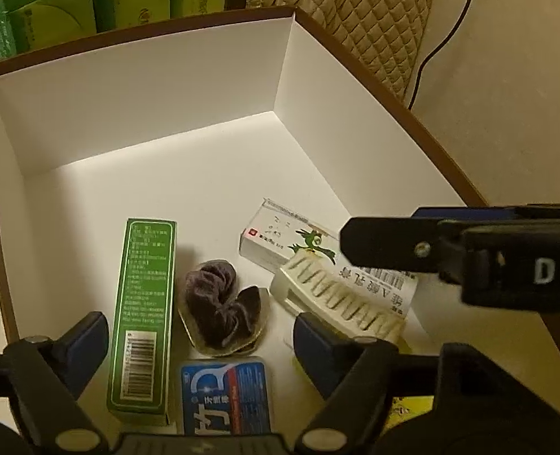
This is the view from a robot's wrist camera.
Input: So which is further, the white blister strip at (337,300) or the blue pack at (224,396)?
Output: the white blister strip
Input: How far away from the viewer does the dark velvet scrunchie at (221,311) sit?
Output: around 240 millimeters
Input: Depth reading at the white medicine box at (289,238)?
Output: around 293 millimeters
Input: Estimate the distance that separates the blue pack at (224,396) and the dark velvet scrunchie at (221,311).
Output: around 50 millimeters
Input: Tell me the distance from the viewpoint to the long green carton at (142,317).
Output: around 211 millimeters
